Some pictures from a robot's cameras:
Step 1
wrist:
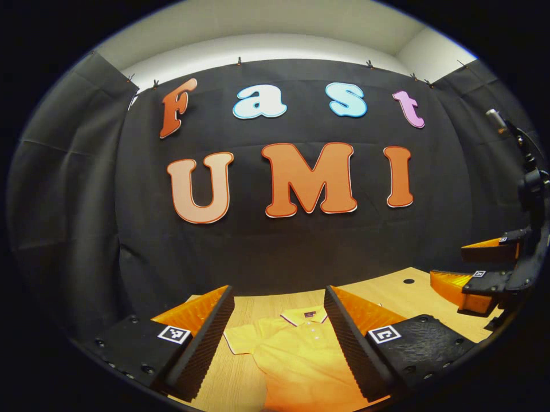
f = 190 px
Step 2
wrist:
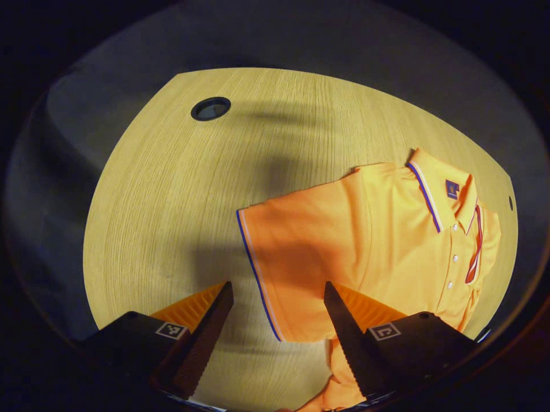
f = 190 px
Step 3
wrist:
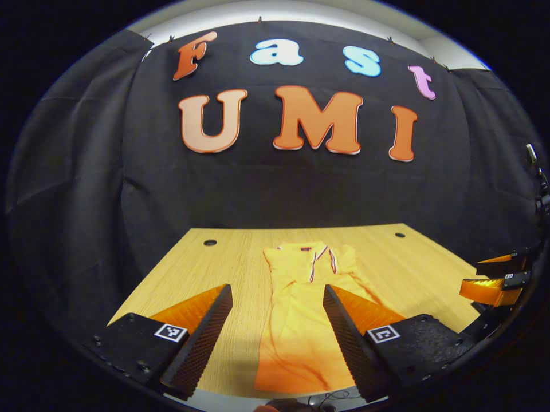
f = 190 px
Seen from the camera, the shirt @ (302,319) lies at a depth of 332 mm.
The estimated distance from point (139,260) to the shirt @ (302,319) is 883 mm.
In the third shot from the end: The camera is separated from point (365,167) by 658 mm.
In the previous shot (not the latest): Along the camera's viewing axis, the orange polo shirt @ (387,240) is 160 mm out.
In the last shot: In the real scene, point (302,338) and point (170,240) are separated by 823 mm, point to point.
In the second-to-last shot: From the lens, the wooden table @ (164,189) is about 176 mm away.
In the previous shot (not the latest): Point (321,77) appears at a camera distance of 241 mm.
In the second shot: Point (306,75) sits 242 mm from the camera.
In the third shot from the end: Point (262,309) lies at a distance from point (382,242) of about 590 mm.
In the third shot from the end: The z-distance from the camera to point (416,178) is 603 mm.
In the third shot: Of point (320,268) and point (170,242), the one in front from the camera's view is point (320,268).
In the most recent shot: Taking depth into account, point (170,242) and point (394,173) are 1220 mm apart.
